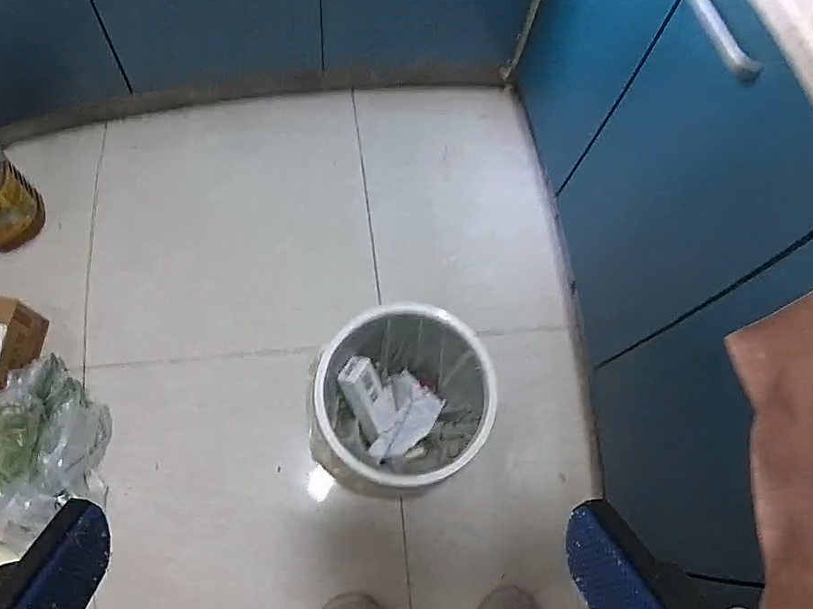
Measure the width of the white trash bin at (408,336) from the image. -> 0.257 m
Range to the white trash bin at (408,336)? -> 0.831 m
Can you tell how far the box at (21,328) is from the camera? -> 0.947 m
